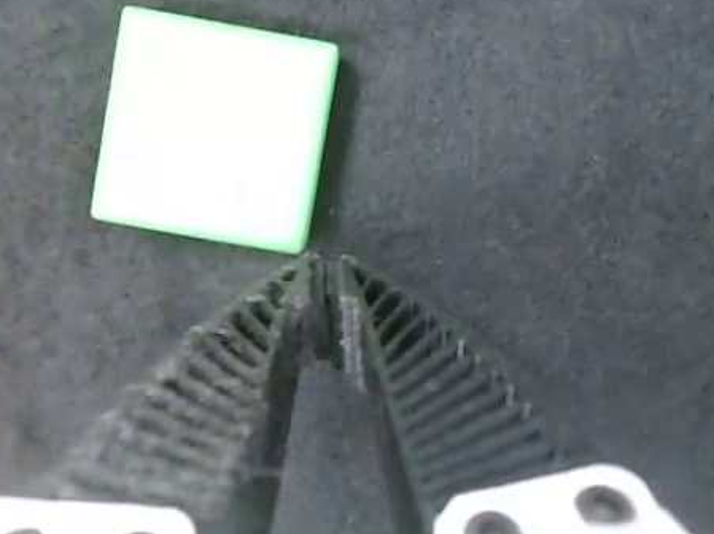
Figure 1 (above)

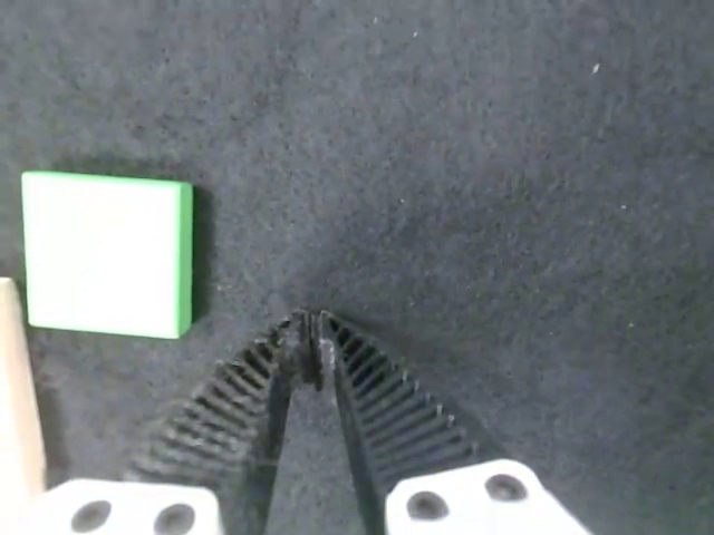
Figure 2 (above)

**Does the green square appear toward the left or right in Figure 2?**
left

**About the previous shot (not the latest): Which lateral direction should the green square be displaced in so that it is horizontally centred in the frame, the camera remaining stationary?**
right

